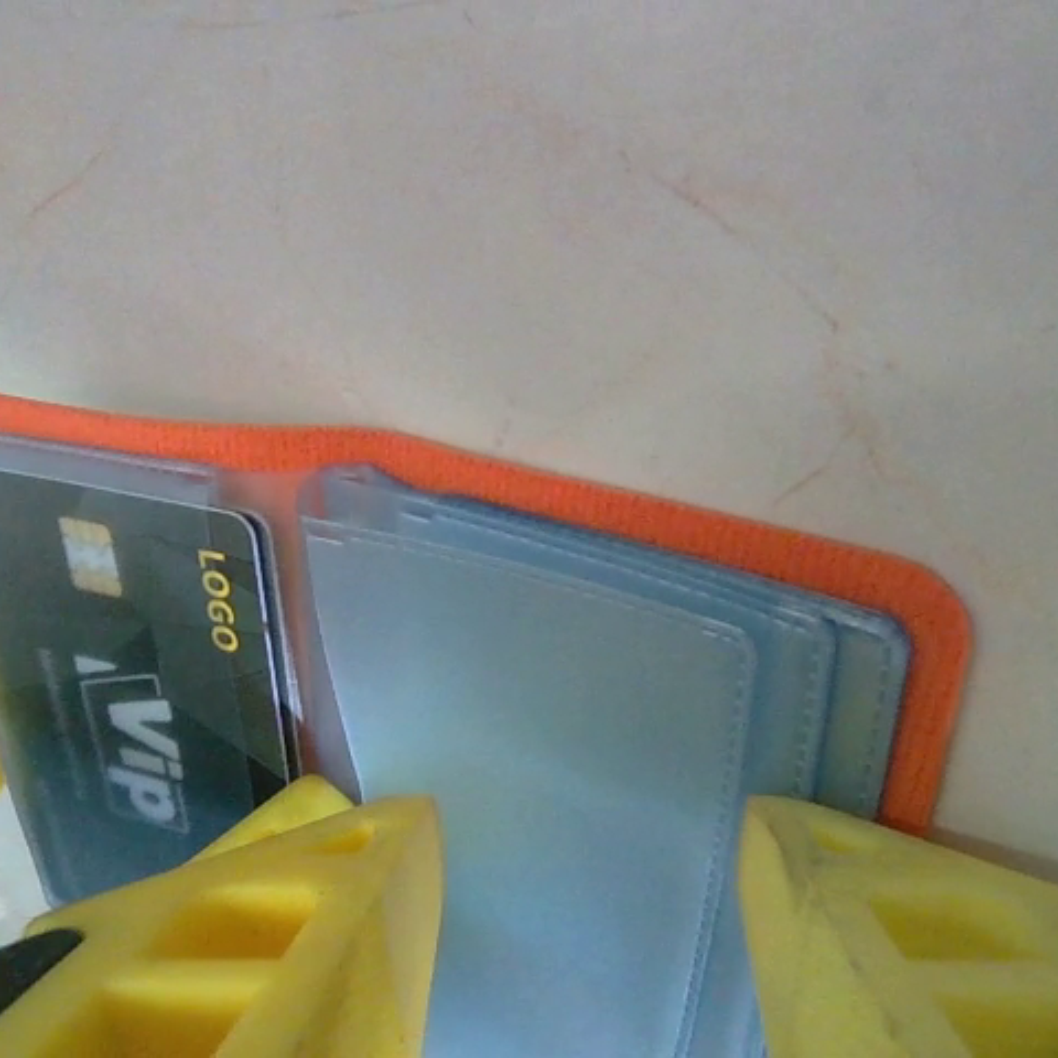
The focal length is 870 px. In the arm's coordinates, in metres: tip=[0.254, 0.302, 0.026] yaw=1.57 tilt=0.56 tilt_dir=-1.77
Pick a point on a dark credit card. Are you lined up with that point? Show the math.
Dark credit card: pixel (115, 607)
Spot straight below the gripper: (631, 800)
Offset right in the image: about -0.075 m
Offset up in the image: about 0.011 m
Image right, in the arm's axes = (cos(yaw), sin(yaw)) = (cos(1.57), sin(1.57)) = (0.001, 1.000)
Image up, in the arm's axes = (-sin(yaw), cos(yaw)) = (-1.000, 0.001)
Move = offset right * image right + offset up * image up = -0.075 * (0.001, 1.000) + 0.011 * (-1.000, 0.001) = (-0.011, -0.075) m
New position = tip + move = (0.254, 0.302) + (-0.011, -0.075) = (0.243, 0.227) m
Length of the move = sqrt((-0.011)^2 + (-0.075)^2) = 0.076 m
Lined up (within 0.02 m)? 0.076 >= 0.02, so no
